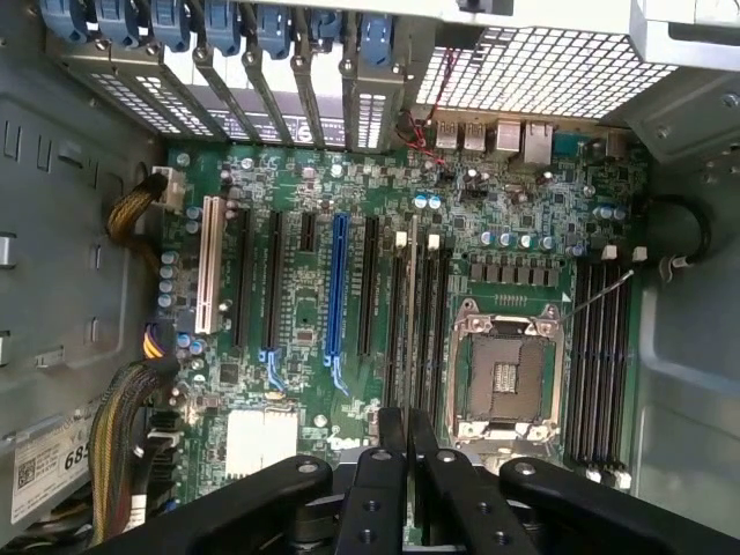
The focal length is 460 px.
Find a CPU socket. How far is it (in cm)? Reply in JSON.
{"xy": [509, 375], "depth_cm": 30.3}
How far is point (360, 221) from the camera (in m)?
0.300
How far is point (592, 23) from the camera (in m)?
0.152
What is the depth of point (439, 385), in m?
0.298
